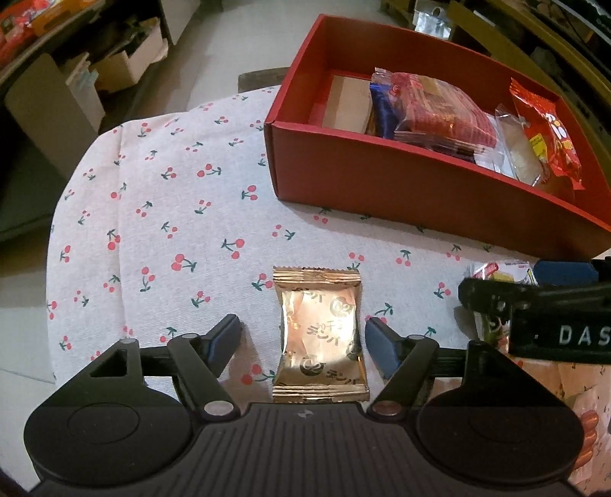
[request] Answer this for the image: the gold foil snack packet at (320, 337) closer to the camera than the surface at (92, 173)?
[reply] yes
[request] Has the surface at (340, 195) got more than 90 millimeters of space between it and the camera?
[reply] yes
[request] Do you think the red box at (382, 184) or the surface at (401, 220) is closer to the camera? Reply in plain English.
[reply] That's the red box at (382, 184).
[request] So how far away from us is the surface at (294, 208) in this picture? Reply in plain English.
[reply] Looks like 189 millimeters.
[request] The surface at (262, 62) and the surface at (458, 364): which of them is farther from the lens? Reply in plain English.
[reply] I think the surface at (262, 62).
